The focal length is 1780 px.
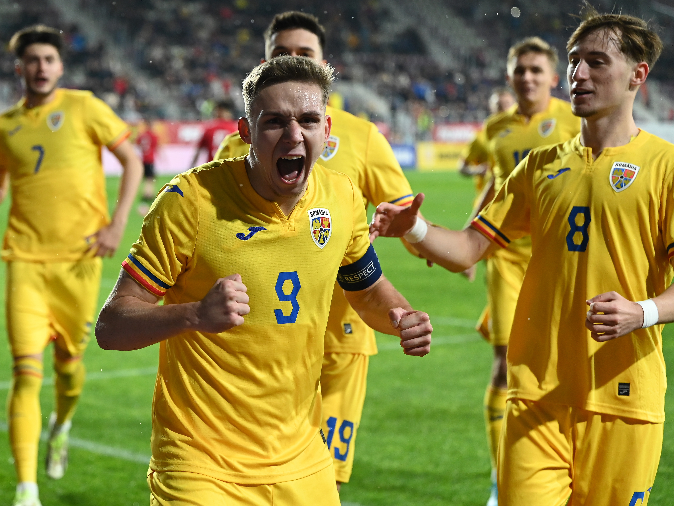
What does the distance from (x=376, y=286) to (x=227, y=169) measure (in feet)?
2.68

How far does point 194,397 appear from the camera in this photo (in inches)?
224

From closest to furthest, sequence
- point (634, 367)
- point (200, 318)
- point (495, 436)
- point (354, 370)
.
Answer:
point (200, 318) → point (634, 367) → point (354, 370) → point (495, 436)

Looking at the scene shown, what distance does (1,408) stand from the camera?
15042mm

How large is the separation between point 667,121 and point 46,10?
50.6 m

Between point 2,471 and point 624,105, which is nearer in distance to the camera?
point 624,105

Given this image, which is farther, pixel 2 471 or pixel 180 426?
pixel 2 471

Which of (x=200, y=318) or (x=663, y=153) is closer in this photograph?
(x=200, y=318)

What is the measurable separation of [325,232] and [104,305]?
89cm

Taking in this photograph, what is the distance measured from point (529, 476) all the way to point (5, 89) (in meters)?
59.8

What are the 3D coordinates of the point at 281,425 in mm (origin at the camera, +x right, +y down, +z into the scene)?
(-182, 565, 5832)

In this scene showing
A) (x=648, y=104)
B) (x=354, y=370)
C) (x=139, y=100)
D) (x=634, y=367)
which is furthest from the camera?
(x=139, y=100)

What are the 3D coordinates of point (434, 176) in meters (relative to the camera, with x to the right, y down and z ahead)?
(3.59, -2.80, 65.56)

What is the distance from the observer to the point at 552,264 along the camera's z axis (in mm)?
7038

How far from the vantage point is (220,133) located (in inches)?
1179

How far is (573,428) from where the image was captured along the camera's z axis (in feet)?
22.4

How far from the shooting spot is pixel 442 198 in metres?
49.3

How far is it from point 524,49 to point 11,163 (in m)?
3.56

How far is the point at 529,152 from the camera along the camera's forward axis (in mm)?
9257

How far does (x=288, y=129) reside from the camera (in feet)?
18.5

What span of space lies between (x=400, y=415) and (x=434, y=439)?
1414 millimetres

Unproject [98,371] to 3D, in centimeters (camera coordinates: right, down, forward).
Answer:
(-237, 117, 1771)

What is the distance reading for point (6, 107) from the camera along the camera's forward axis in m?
64.9
